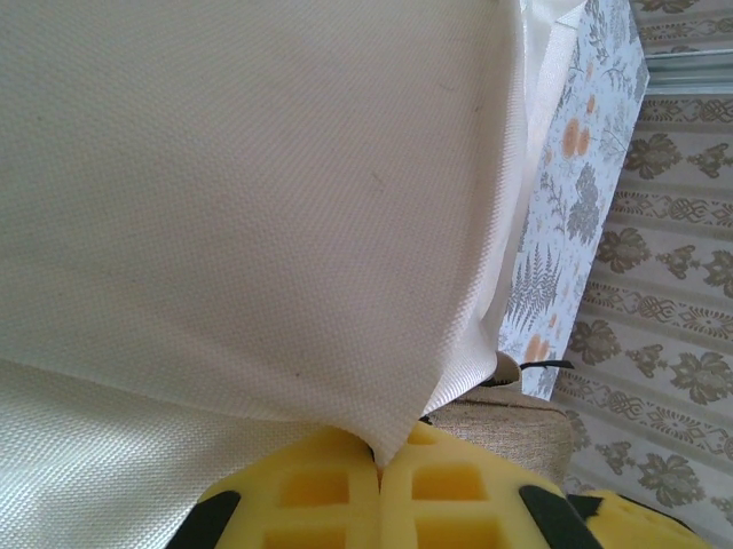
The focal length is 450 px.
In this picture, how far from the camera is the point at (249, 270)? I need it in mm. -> 66 mm
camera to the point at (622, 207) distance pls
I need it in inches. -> 25.8 in
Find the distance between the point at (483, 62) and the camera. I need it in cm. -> 8.9 cm
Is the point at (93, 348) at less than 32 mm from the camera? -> no
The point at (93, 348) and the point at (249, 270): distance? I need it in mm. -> 25 mm
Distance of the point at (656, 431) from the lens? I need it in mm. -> 584 mm
